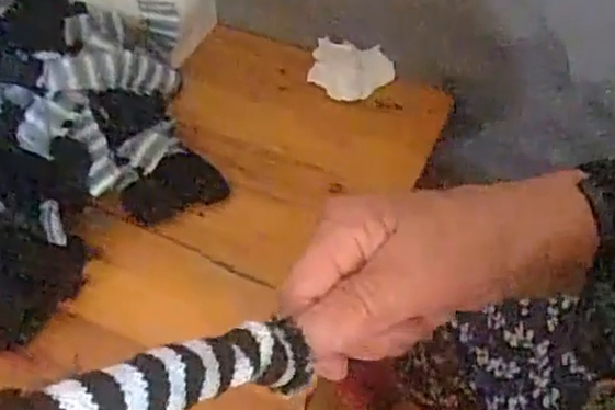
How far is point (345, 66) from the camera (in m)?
0.736
